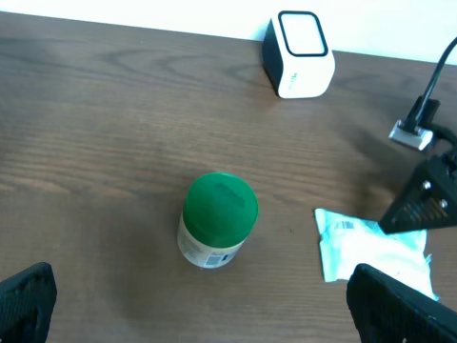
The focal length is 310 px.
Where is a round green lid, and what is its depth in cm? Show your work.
Position in the image: (221, 204)
Edges: (209, 245), (232, 175)
Size in the image = √((232 - 209)² + (245 - 175)²) = 74 px
Physical size ≈ 6.7 cm
Depth = focal length × physical size / size in the image = 310 × 6.7 / 74 = 28.1 cm
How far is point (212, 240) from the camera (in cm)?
26.4
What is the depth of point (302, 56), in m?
0.459
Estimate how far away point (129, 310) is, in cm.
28.9
